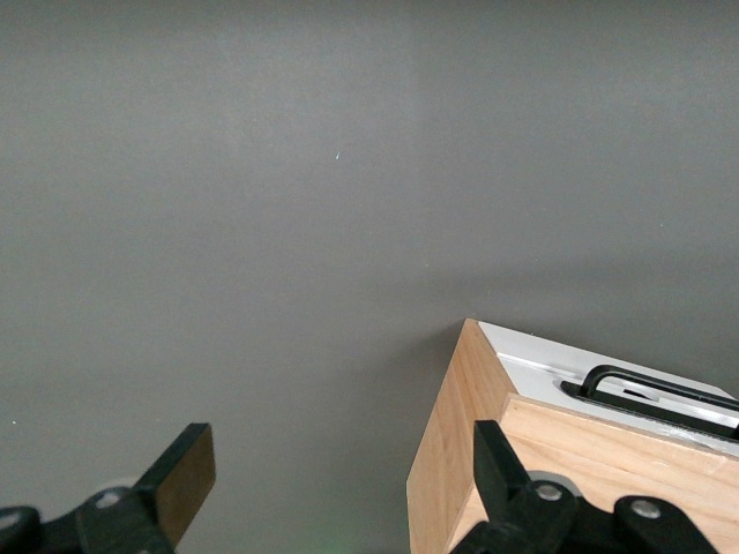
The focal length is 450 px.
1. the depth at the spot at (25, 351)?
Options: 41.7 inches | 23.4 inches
23.4 inches
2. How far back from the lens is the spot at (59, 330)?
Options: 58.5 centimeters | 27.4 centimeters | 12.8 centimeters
58.5 centimeters
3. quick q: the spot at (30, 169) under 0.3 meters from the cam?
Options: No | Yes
No
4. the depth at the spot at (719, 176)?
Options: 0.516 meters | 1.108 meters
0.516 meters
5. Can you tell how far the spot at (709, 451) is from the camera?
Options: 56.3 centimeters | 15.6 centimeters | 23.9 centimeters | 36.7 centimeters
36.7 centimeters
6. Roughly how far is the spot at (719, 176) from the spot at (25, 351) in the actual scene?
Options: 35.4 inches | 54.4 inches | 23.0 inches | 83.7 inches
35.4 inches
